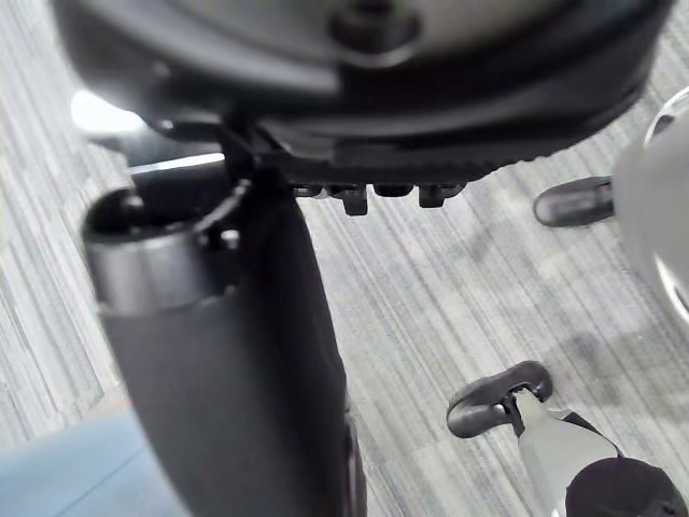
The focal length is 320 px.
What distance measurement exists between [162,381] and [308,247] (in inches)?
1.42

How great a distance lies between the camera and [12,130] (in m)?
0.955

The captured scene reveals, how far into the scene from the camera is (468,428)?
1.760ft

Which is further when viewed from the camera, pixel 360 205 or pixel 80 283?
pixel 80 283

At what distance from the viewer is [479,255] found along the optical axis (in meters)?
0.578

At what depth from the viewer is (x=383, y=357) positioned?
661 millimetres

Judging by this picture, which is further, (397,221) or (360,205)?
(397,221)

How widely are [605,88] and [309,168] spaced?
0.052m

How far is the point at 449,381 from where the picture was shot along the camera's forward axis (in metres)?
0.625

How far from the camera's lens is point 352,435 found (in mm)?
95

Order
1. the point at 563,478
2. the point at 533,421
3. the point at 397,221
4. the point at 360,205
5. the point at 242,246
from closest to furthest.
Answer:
1. the point at 242,246
2. the point at 360,205
3. the point at 563,478
4. the point at 533,421
5. the point at 397,221

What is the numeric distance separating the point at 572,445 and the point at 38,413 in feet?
5.518

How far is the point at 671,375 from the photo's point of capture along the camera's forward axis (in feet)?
1.701

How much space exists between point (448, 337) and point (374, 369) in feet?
0.554

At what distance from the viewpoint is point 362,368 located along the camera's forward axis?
68.1 centimetres

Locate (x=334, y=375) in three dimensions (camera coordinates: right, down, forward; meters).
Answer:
(-0.004, 0.024, 0.071)

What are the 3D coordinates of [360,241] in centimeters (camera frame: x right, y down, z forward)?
(1.6, -4.5, 64.1)

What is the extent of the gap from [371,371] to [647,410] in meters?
0.477

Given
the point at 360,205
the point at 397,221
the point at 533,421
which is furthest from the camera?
the point at 397,221

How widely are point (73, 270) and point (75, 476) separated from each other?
720 mm

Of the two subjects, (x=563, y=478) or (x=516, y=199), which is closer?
(x=563, y=478)

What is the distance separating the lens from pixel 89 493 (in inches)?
18.19

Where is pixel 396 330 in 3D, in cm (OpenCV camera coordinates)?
(8.9, 13.0, 64.3)
